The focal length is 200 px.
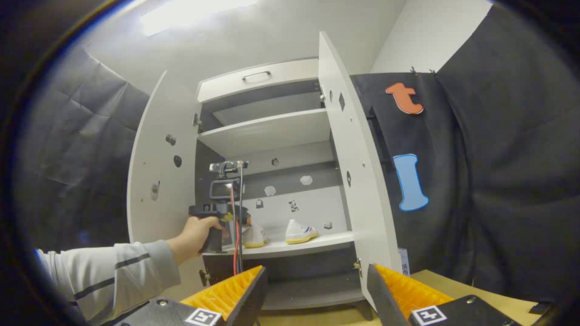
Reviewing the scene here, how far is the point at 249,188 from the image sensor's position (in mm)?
867

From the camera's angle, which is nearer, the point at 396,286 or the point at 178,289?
the point at 396,286

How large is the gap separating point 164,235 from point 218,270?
0.29m

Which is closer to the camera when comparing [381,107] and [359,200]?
[359,200]

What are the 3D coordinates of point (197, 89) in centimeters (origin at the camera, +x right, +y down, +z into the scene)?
(-38.9, -35.2, 69.8)

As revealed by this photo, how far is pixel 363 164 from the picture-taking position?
309 millimetres

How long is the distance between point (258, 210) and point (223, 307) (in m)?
0.77

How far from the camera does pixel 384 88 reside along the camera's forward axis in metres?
1.02

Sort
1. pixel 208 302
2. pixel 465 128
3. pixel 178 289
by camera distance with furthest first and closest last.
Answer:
1. pixel 465 128
2. pixel 178 289
3. pixel 208 302

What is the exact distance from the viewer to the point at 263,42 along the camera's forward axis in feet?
5.47

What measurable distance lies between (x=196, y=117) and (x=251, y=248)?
1.846 feet

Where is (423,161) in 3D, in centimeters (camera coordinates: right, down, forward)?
(66.9, -3.0, 82.8)

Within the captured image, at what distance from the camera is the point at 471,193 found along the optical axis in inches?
28.30

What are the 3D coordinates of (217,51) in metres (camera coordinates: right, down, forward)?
(-0.802, -1.355, 1.654)

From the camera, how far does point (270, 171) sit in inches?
34.62

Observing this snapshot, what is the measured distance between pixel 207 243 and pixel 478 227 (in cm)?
123.2

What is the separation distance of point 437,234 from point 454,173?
1.236 feet

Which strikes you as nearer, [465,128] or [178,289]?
[178,289]

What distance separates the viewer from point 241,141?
0.80m

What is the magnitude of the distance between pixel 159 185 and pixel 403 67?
2007 millimetres

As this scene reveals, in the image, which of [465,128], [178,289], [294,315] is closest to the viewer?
[178,289]

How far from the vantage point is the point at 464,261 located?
0.63 m

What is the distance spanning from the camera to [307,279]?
620mm
